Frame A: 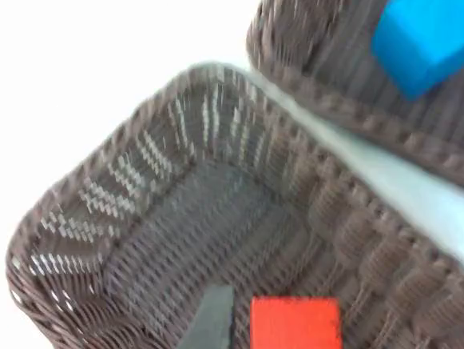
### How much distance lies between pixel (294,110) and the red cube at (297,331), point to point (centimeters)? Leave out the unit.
17.8

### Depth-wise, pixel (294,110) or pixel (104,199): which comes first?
pixel (104,199)

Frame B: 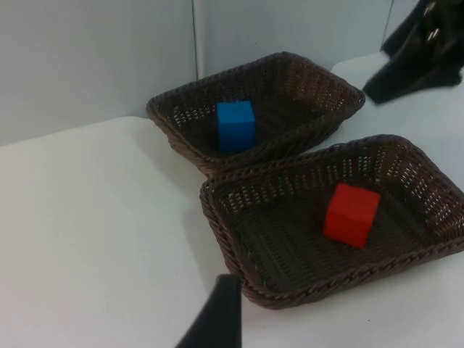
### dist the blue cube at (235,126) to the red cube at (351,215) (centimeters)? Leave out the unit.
20.9

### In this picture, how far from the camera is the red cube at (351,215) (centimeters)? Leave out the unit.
50.0

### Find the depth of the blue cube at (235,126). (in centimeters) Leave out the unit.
61.7

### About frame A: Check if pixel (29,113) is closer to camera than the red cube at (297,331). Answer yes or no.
no

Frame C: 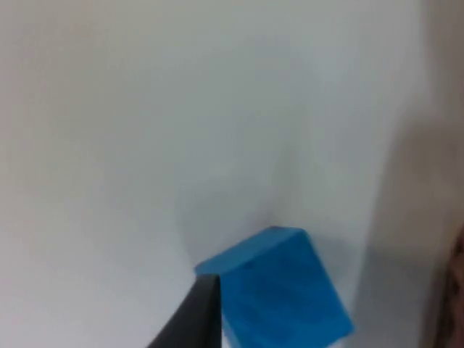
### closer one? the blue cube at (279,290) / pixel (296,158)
blue cube at (279,290)

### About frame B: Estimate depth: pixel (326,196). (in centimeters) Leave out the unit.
59.0

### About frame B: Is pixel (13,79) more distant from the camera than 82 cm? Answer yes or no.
no

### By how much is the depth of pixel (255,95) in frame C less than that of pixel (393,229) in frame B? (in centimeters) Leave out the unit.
29.7

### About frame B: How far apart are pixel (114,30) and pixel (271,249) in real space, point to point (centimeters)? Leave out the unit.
38.8

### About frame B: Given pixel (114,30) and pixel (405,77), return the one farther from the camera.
pixel (114,30)

